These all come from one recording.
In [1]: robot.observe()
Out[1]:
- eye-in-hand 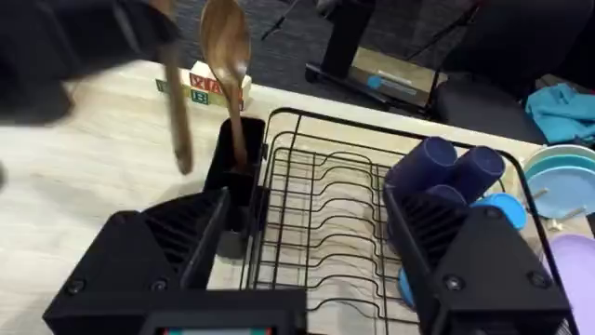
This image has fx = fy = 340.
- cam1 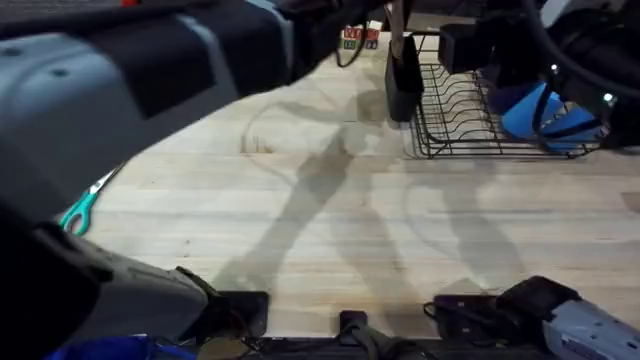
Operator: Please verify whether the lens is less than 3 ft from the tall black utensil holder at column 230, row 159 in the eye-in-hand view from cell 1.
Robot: yes
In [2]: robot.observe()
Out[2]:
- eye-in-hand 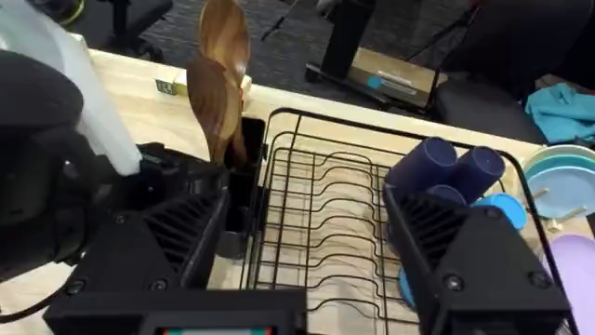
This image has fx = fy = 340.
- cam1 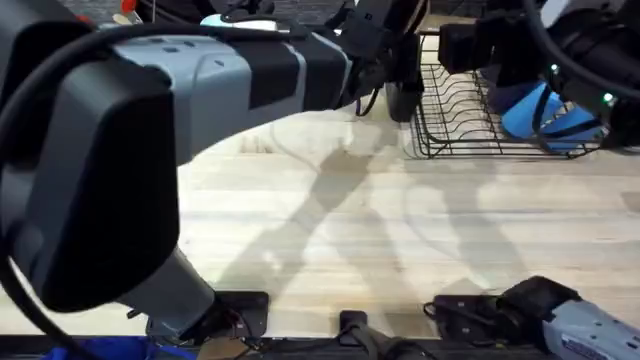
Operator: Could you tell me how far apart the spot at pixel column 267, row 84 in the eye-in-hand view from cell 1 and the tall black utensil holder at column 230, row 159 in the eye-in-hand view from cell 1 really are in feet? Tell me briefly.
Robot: approx 4.8 ft
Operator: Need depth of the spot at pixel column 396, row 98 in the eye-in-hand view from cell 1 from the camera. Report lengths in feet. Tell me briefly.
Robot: Maybe 6.4 ft.
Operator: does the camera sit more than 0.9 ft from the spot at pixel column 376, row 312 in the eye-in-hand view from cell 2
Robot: yes
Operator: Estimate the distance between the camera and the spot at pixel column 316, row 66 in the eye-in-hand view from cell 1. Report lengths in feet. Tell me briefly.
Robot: About 6.2 ft from the camera.
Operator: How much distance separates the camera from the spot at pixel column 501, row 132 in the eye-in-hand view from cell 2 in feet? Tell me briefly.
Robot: 4.4 ft, roughly.
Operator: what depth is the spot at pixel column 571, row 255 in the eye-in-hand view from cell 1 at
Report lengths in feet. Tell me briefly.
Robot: Close to 1.8 ft.
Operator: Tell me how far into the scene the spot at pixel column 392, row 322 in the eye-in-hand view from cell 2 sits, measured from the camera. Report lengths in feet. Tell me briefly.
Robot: About 1.5 ft.
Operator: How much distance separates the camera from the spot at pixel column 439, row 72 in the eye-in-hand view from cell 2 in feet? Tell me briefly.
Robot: About 4.7 ft from the camera.
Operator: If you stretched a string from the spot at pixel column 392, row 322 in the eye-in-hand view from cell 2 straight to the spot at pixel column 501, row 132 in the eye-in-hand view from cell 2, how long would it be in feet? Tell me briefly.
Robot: approx 3.8 ft
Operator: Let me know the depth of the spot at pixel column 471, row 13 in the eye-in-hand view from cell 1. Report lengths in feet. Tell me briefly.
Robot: Depth: 6.4 ft.
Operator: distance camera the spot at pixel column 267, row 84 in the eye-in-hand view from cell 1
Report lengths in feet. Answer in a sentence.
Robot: It's roughly 6.1 ft from the lens.
